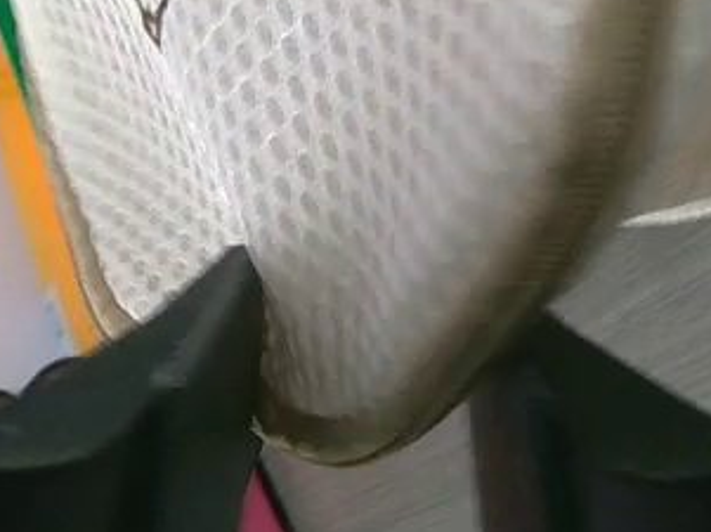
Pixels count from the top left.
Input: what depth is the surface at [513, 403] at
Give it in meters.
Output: The surface at [513, 403] sits about 0.098 meters away.
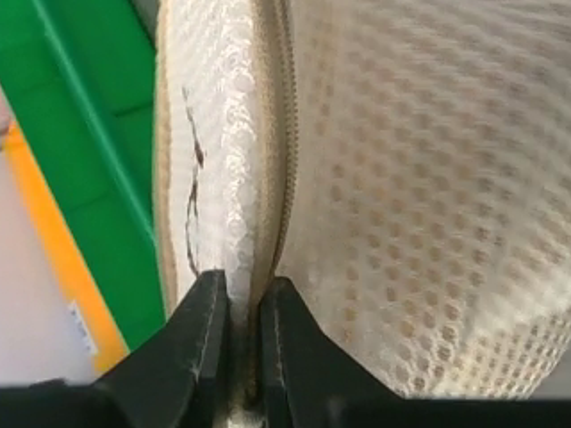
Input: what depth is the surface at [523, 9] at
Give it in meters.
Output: The surface at [523, 9] sits about 0.155 meters away.
